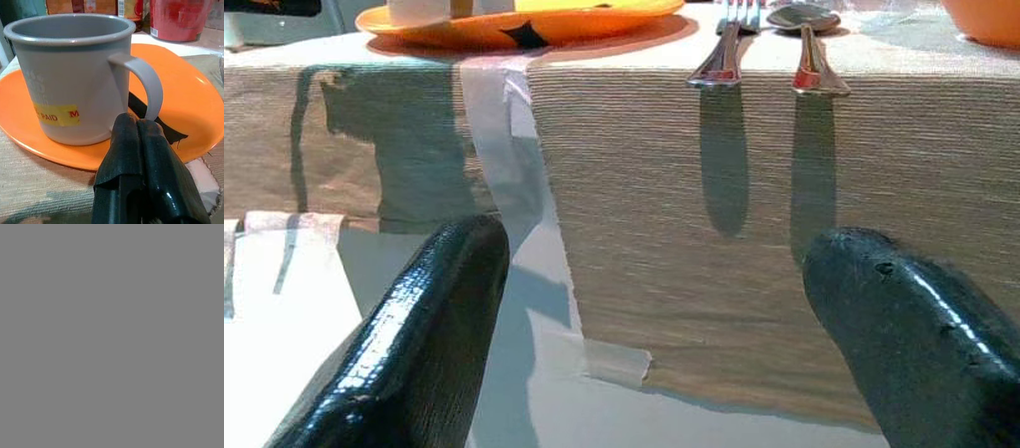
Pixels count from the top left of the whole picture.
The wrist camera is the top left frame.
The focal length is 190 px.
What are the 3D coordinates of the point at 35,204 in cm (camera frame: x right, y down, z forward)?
(-4.9, 6.0, 12.4)

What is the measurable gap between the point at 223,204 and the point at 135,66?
122 mm

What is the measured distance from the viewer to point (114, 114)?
0.477 ft

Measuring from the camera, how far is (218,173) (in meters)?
0.13

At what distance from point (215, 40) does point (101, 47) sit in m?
0.36

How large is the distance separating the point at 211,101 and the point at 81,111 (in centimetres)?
12.9

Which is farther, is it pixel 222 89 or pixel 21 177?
pixel 222 89

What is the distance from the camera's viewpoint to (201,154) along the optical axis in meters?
0.12

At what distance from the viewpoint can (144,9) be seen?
1.348ft

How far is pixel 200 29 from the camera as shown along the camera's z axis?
35.8 cm

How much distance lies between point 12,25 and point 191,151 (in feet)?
0.50

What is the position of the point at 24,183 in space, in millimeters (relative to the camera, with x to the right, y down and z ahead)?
(-62, 50, 136)

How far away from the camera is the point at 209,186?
0.416 ft

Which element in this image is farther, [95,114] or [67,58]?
[95,114]

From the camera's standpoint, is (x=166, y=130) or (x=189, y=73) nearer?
(x=166, y=130)

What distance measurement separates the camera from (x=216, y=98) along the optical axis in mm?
180

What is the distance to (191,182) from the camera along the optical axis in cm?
6.5
